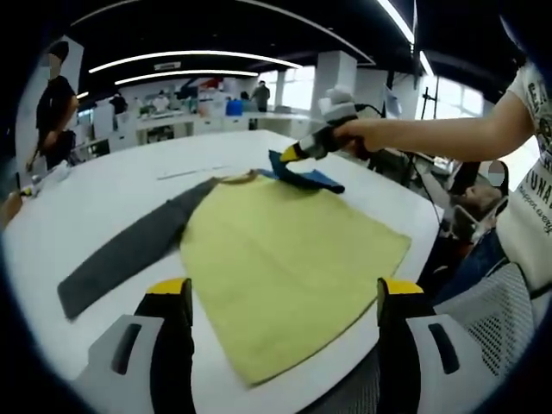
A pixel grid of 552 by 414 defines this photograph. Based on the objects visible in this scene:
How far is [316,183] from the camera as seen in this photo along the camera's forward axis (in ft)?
1.522

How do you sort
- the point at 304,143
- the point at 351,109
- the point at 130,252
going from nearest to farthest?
the point at 130,252, the point at 351,109, the point at 304,143

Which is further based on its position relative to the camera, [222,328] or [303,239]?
[303,239]

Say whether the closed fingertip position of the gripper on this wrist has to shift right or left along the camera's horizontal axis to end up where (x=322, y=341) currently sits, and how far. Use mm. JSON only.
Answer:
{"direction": "right", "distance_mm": 44}

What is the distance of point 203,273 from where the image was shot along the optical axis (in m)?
0.215

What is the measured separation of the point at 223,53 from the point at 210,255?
531.3cm

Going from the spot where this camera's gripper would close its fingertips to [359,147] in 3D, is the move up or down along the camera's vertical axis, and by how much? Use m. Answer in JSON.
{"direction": "up", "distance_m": 0.152}

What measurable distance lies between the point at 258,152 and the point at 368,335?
2.296 feet

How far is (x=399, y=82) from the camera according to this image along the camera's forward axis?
289.9 centimetres

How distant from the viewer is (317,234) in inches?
12.31

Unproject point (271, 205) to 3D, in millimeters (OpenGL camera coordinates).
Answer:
(-26, -3, -378)

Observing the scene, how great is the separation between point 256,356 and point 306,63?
5742mm

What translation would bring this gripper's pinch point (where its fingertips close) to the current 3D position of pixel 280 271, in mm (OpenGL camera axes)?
(-2, -40, -112)

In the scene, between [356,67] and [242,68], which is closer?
[356,67]

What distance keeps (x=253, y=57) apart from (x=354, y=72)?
2.756 metres

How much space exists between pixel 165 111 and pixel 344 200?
583.7cm

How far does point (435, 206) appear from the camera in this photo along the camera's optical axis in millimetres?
470

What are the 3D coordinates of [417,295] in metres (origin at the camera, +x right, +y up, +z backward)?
(0.073, -0.050, -0.070)

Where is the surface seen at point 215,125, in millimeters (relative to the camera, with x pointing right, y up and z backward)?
(-908, 1042, -2144)

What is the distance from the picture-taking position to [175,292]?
0.078 meters

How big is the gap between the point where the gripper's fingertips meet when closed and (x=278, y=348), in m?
0.098

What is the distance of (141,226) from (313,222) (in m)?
0.334

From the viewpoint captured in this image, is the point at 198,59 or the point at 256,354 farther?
the point at 198,59

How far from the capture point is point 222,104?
2.142m

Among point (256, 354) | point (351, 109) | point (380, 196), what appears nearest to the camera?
point (256, 354)

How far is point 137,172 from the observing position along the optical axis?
1.565 ft

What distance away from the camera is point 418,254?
276mm
